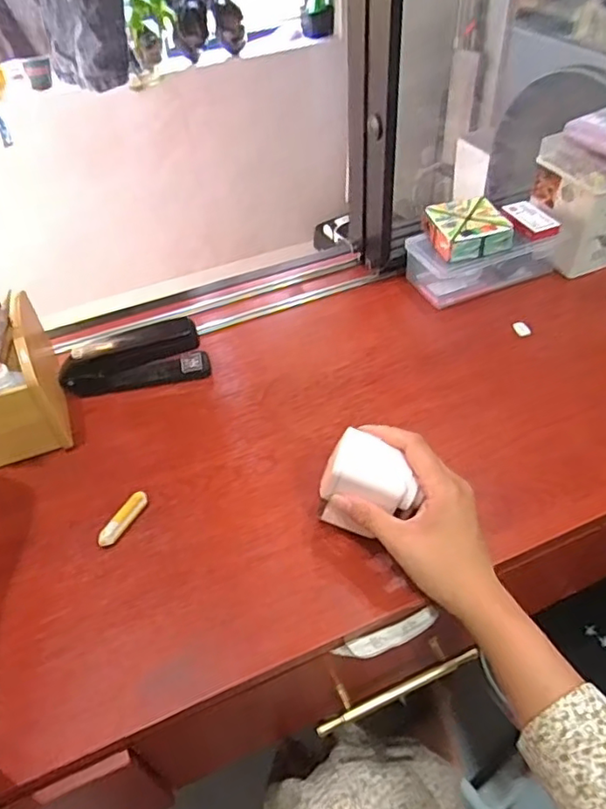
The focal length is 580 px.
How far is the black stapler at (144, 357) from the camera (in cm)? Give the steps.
Edges: (59, 380), (208, 355)
Actual size ≈ 16.5 cm
Size in the image = √((208 − 59)² + (380 − 355)²) = 151 px
Depth = focal length × actual size ÷ size in the image = 580 × 16.5 ÷ 151 = 63.4 cm
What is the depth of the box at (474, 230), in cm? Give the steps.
Edges: (428, 237), (511, 222)
Actual size ≈ 10.3 cm
Size in the image = √((511 − 428)² + (237 − 222)²) = 84 px
Depth = focal length × actual size ÷ size in the image = 580 × 10.3 ÷ 84 = 71.1 cm
